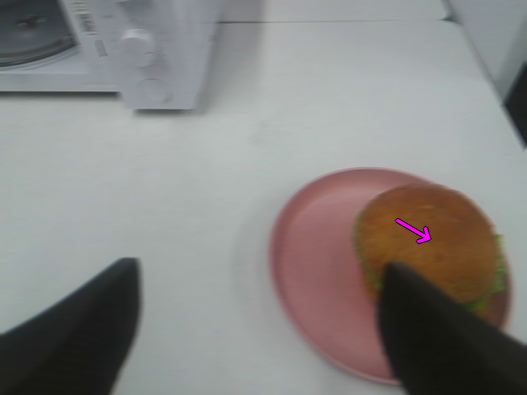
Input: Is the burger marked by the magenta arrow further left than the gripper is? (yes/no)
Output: no
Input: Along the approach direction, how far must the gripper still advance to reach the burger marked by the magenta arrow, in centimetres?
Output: approx. 14.5 centimeters
